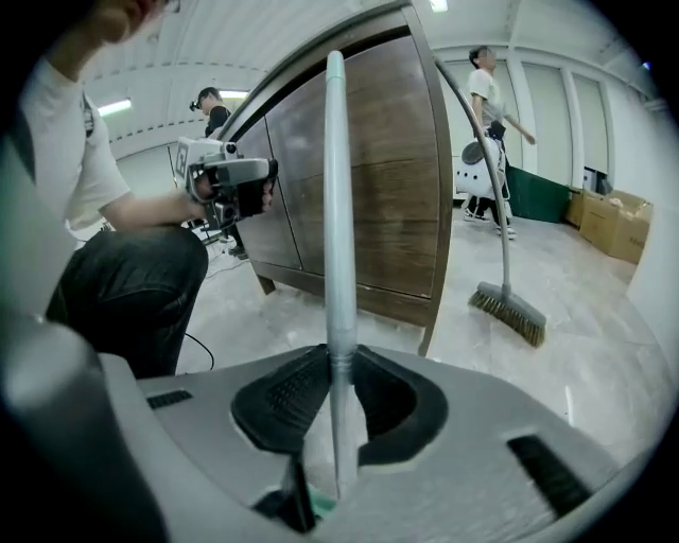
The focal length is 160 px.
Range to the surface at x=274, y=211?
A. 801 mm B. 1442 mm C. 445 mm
C. 445 mm
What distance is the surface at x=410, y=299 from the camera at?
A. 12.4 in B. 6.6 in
A. 12.4 in
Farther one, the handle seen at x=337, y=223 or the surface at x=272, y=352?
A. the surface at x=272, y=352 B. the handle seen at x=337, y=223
A. the surface at x=272, y=352
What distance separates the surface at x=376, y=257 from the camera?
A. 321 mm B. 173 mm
A. 321 mm
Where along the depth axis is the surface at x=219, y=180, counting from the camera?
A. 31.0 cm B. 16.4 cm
B. 16.4 cm
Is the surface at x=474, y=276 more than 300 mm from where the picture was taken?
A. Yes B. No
A. Yes
